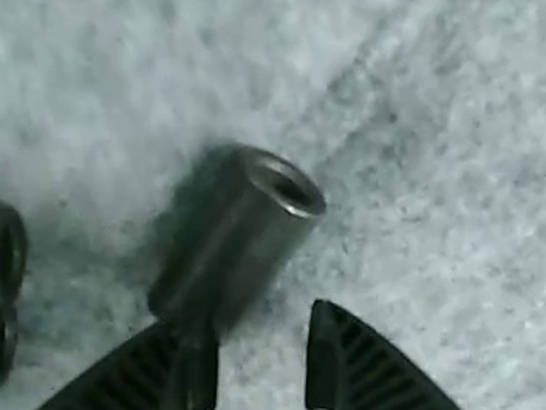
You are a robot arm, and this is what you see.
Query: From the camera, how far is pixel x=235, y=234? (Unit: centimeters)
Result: 12.1 centimeters, roughly.
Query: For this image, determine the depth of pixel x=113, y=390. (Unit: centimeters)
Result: Approximately 9.6 centimeters.
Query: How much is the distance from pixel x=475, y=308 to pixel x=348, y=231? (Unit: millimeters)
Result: Around 33 millimeters, point to point.
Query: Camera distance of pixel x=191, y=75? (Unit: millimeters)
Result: I'd say 119 millimeters.
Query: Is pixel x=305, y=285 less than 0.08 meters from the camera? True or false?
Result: False
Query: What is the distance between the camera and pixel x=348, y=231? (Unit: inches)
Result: 5.3 inches or so.
